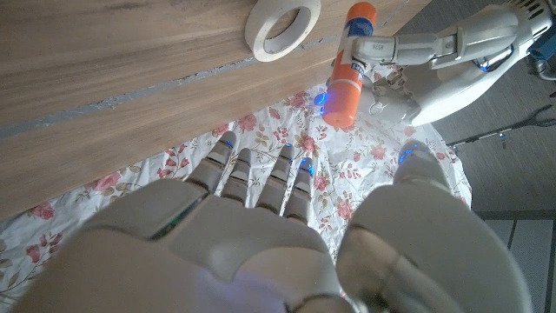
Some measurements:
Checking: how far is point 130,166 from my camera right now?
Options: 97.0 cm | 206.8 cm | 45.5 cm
45.5 cm
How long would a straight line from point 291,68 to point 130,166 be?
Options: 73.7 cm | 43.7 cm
43.7 cm
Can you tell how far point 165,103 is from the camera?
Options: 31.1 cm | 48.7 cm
31.1 cm
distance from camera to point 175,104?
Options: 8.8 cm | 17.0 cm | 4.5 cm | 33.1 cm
33.1 cm
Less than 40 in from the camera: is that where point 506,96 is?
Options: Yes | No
No
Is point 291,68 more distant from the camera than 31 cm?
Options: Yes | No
Yes
